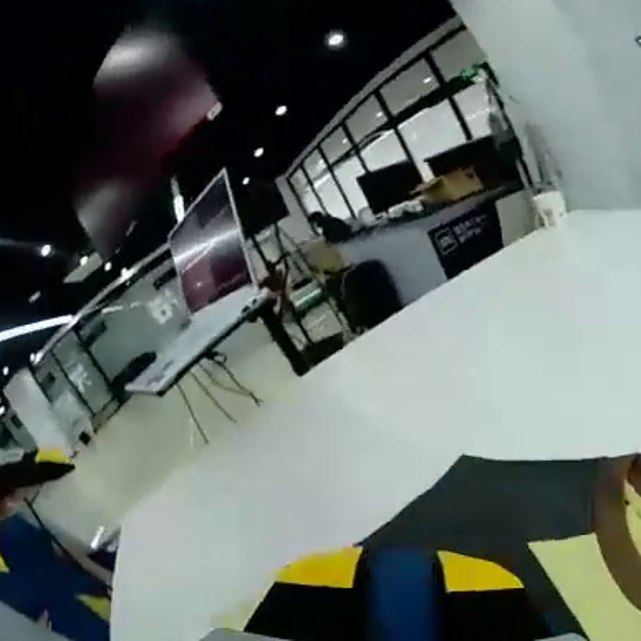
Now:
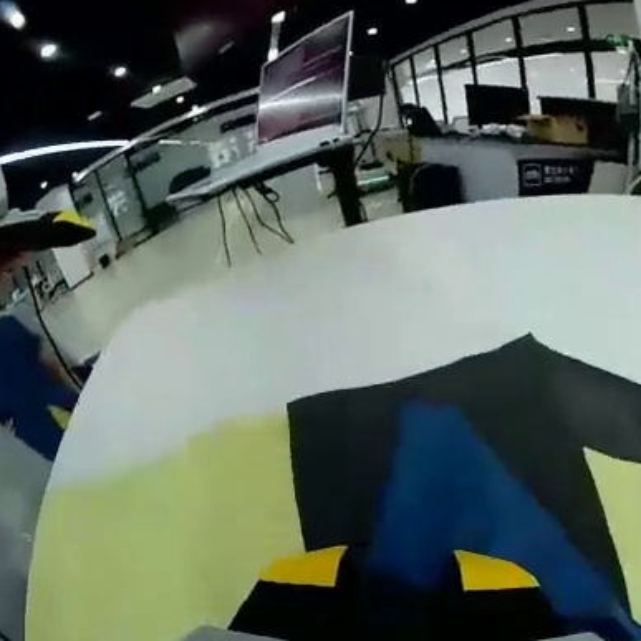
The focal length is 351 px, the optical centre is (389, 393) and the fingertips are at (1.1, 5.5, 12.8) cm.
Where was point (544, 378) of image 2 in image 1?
[486, 491]
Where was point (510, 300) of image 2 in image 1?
[446, 411]
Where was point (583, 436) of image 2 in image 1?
[528, 531]
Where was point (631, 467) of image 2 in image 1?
[575, 542]
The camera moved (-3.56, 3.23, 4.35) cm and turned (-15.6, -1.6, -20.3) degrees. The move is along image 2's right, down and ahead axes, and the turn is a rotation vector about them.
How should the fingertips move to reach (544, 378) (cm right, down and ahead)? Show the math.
In image 1: (486, 491)
Lens distortion: too large to triangulate
Estimated depth ≈ 18.7 cm
Right of the camera ≈ 8.8 cm
Down from the camera ≈ -0.9 cm
Offset = (right, down, depth) − fingertips = (8.8, -0.9, 18.7) − (1.1, 5.5, 12.8) = (7.7, -6.4, 5.9) cm
Between the fingers? no
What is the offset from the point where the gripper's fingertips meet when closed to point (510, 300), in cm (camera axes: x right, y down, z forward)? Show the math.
In image 1: (446, 411)
Lens distortion: too large to triangulate
Estimated depth ≈ 26.0 cm
Right of the camera ≈ 9.6 cm
Down from the camera ≈ -7.4 cm
Offset = (right, down, depth) − fingertips = (9.6, -7.4, 26.0) − (1.1, 5.5, 12.8) = (8.5, -12.9, 13.2) cm
Between the fingers? no
